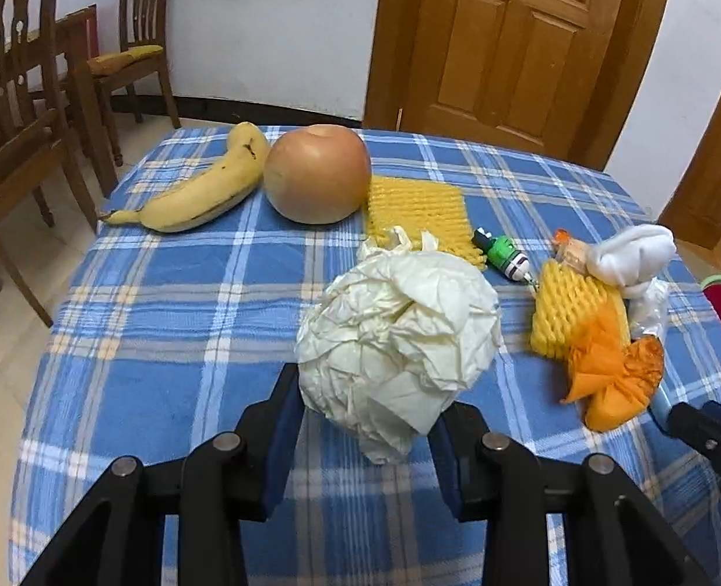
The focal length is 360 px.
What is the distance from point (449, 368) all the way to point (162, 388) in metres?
0.140

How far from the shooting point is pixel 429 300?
0.277 feet

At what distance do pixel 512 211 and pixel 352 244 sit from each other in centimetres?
15.0

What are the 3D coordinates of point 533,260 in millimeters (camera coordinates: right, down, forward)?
(128, -23, 244)

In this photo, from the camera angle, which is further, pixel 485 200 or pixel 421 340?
pixel 485 200

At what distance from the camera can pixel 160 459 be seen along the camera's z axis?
0.129m

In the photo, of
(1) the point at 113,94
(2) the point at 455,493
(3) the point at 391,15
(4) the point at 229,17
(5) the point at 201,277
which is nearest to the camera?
(2) the point at 455,493

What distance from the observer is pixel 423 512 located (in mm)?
131

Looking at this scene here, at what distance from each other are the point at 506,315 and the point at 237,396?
6.23 inches

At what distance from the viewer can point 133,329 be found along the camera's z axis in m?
0.169

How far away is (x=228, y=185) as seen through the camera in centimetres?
21.9

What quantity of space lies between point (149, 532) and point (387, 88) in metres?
1.428

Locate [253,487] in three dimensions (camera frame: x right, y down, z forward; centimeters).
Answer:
(-2.4, 4.4, 6.9)

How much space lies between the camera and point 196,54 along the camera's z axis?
1.284 meters

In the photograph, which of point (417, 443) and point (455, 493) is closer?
point (455, 493)

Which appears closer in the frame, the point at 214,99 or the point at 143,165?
the point at 143,165

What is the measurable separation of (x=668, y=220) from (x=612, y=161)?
1.317 feet

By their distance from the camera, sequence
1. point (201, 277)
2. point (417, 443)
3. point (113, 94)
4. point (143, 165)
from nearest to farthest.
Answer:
point (417, 443) → point (201, 277) → point (143, 165) → point (113, 94)

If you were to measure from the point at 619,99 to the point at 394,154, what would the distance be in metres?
1.178

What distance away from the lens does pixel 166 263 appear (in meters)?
0.202

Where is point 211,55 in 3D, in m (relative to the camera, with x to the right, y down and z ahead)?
(-0.690, -1.081, 1.278)

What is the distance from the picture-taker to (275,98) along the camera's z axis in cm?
138.1

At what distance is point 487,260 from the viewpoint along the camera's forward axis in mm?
234
